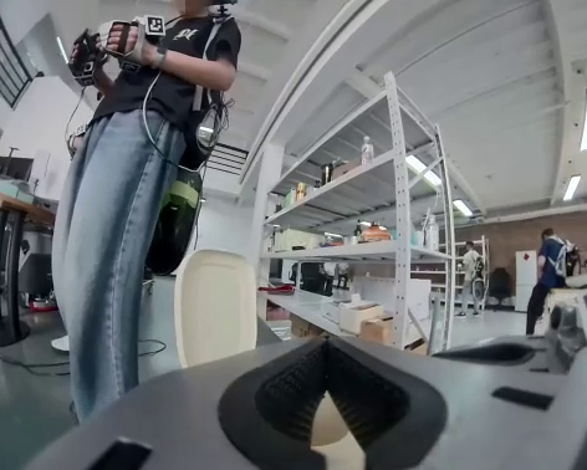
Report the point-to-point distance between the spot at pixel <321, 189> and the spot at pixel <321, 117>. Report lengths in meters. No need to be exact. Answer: Approximately 1.6 meters
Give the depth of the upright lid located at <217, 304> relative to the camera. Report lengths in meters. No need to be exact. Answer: Approximately 0.3 meters
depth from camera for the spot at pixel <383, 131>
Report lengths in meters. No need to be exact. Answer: Approximately 1.1 meters
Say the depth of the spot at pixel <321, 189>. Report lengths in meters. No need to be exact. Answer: Approximately 1.2 meters
